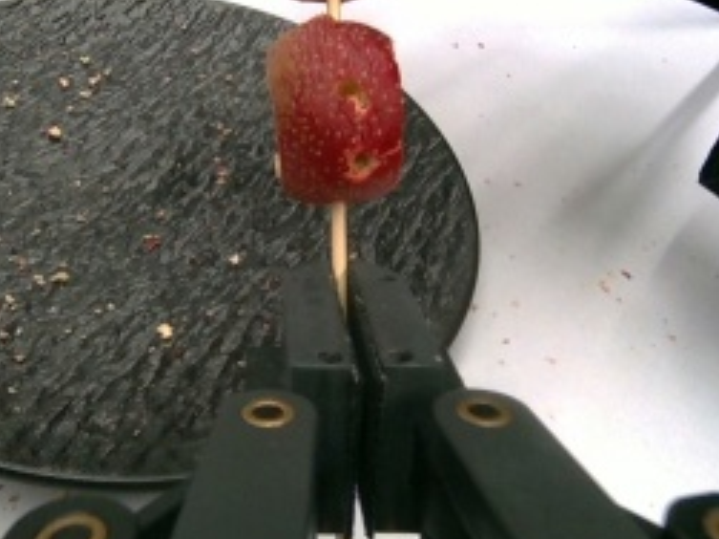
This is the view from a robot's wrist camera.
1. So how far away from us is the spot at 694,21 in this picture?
42 cm
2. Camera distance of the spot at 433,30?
34 cm
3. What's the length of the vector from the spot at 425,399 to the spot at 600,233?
20 cm
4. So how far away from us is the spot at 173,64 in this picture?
24 cm
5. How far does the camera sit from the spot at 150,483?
13 cm
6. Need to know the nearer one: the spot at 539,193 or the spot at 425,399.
The spot at 425,399
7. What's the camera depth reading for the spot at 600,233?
26 cm
